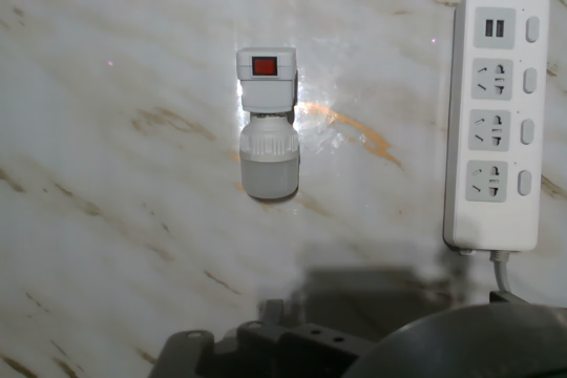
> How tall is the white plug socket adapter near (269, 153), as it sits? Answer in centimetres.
7.6
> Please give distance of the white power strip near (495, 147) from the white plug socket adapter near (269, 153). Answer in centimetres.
18.7
